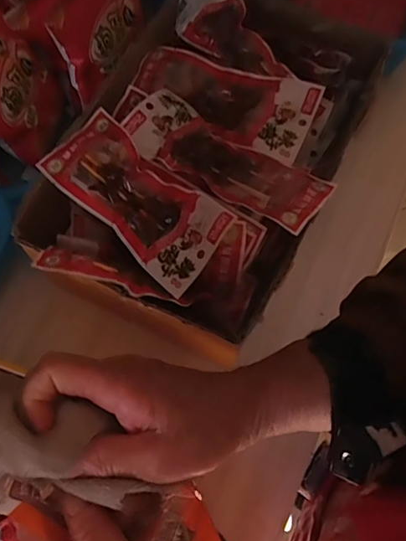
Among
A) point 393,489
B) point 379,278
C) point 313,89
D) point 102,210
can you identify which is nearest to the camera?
point 393,489

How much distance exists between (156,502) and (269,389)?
0.10 m

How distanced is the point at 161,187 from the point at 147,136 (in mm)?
54

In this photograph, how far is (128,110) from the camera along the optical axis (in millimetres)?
490

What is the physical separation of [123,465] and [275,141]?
327 millimetres

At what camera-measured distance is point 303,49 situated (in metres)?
0.53

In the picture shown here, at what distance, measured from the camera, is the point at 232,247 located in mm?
418

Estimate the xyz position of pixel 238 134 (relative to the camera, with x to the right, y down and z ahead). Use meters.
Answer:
(0.034, -0.133, 0.482)

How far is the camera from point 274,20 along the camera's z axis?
1.727ft

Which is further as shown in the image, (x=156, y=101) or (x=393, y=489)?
(x=156, y=101)

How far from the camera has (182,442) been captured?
0.26 m

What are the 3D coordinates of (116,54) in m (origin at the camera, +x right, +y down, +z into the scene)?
(-0.092, -0.229, 0.524)

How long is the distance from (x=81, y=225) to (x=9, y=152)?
0.13 m

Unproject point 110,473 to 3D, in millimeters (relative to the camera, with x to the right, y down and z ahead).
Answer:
(-53, 116, 270)

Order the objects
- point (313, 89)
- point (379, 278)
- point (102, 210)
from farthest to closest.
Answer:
point (313, 89)
point (102, 210)
point (379, 278)

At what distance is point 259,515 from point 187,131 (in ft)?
3.09

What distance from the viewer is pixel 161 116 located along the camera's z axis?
46.2 centimetres

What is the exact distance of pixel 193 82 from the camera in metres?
0.50

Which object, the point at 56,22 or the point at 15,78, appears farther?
the point at 15,78

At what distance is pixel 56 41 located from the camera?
473 mm

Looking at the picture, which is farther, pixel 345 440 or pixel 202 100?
pixel 202 100

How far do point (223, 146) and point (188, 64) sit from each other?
0.10m

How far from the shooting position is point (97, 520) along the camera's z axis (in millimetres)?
268
